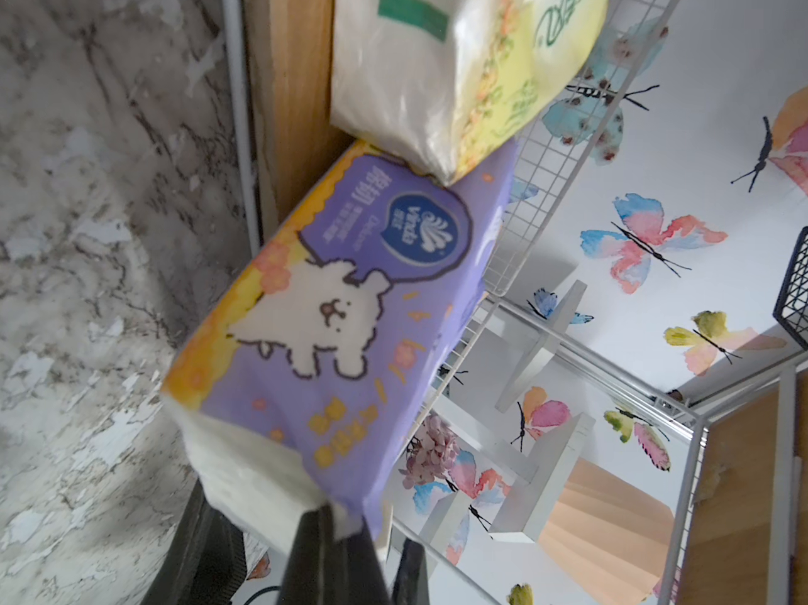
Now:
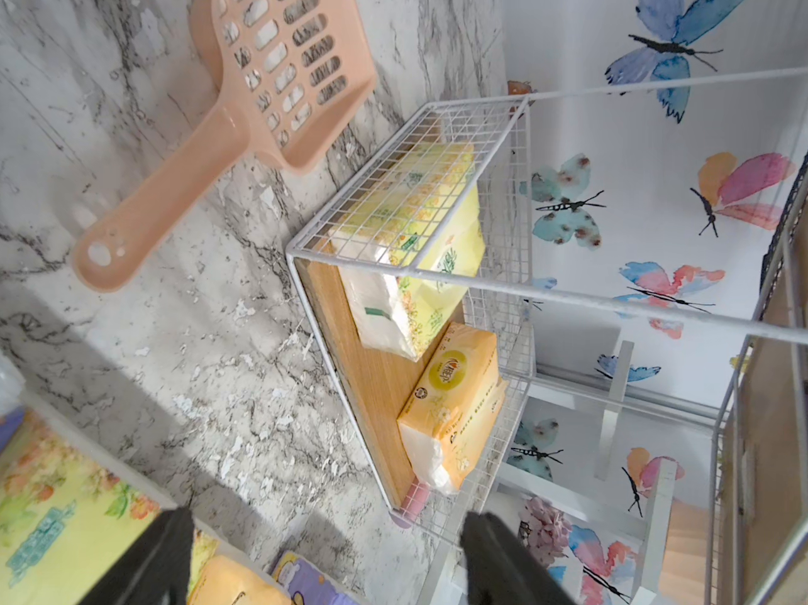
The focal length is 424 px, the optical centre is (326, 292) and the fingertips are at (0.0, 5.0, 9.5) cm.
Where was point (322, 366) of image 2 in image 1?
[229, 140]
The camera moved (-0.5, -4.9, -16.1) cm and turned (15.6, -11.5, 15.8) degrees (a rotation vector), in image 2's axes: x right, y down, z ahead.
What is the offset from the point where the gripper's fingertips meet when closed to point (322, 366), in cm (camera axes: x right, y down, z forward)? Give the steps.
Same point in image 1: (229, 140)
Lens distortion: small, but non-square pixels can throw off triangulation
Depth ~ 29.7 cm
Right of the camera ~ -0.3 cm
Down from the camera ~ 4.9 cm
From the fingertips = (right, down, depth) - fingertips = (-0.3, 4.9, 29.7) - (0.0, 5.0, 9.5) = (-0.3, -0.1, 20.2) cm
Would the fingertips close on that exact spot? no
